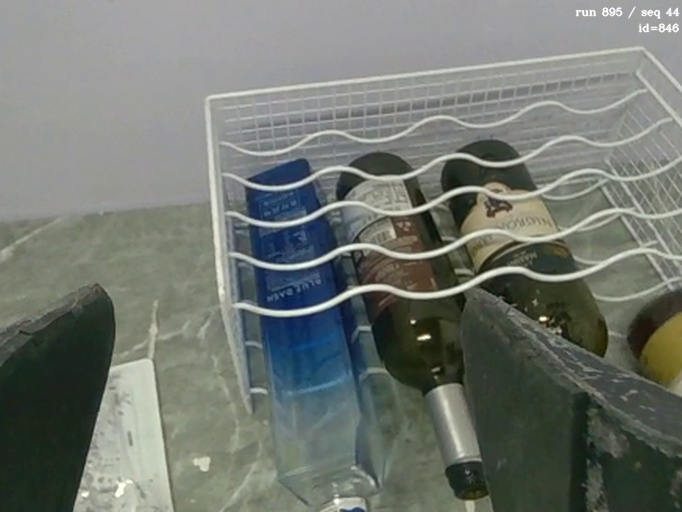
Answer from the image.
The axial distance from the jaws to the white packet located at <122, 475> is 77 millimeters.
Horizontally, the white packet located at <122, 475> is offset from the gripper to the left.
